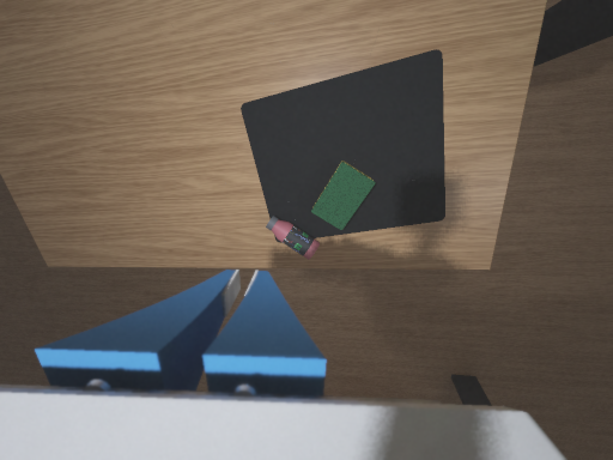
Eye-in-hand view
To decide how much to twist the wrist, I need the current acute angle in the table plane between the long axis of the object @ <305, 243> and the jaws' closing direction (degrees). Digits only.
32
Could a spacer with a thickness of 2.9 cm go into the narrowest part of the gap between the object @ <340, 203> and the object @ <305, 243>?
Yep.
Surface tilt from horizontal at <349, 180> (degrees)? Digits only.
0
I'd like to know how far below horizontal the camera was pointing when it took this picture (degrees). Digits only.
68
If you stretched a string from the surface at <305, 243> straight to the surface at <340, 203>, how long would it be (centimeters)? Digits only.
10.8
